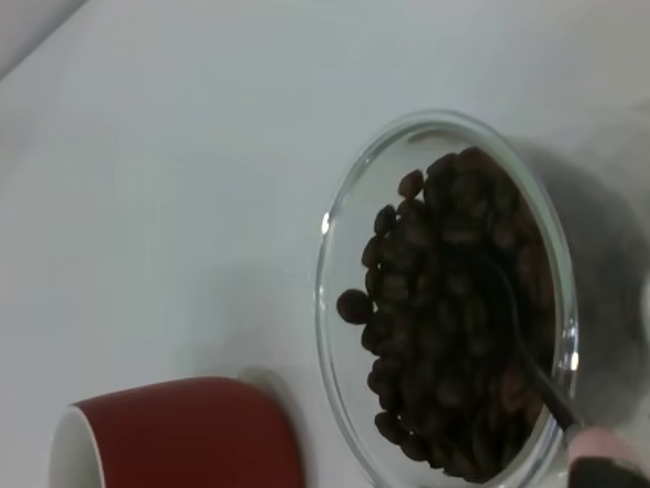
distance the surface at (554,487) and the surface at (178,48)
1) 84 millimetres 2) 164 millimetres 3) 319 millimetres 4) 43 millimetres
3
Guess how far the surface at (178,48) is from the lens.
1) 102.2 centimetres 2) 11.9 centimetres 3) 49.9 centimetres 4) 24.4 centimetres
3
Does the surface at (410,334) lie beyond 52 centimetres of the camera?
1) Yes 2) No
2
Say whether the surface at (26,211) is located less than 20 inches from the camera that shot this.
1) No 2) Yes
1
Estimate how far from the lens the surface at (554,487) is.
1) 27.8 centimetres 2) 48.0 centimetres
1
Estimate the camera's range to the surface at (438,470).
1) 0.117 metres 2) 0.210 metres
2
